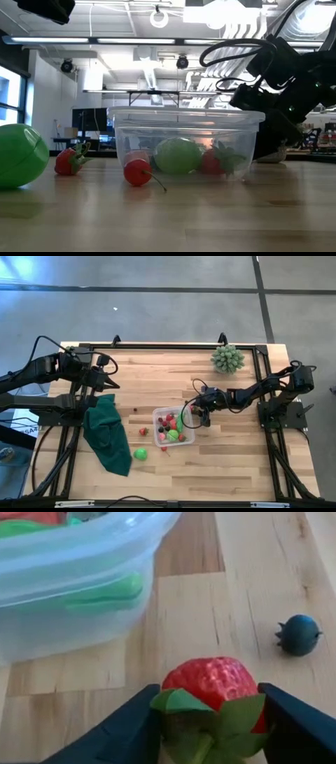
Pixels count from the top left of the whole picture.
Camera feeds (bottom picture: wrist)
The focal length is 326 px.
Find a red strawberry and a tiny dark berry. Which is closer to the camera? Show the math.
Red strawberry: at (213, 693), depth ~ 9.2 cm
Tiny dark berry: at (299, 633), depth ~ 11.7 cm
Compare the depths: 9.2 < 11.7
Closer to the camera: red strawberry
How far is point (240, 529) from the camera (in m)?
0.154
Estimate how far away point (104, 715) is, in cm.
11.3
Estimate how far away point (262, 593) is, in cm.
13.6
